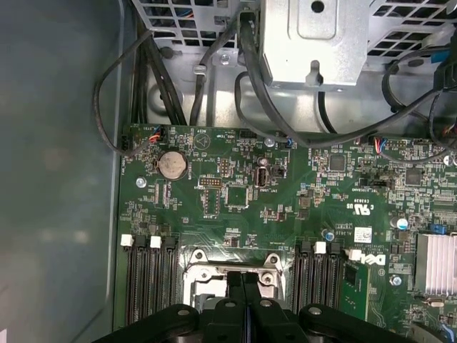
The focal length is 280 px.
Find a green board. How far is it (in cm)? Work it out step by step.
Location: (341, 191)
Opposite edges: (118, 226), (417, 233)
Size in the image = √((417 - 118)² + (233 - 226)²) = 299 px
True size ≈ 22.5 cm
Depth = focal length · true size / size in the image = 280 · 22.5 / 299 = 21.1 cm
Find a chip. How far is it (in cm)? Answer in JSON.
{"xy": [337, 164], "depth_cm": 21.1}
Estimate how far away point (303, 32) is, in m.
0.130
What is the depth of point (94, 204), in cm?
18.1
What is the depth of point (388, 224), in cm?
21.1
